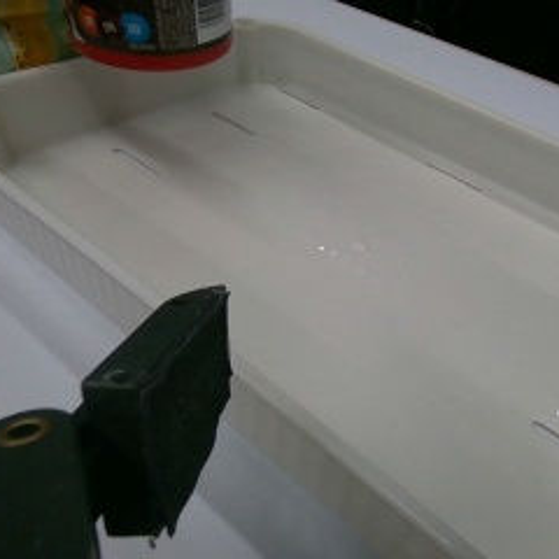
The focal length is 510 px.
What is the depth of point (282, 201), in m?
0.246
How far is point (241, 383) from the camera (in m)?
0.131
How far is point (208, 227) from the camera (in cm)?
22.6
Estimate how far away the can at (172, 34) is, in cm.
20.3
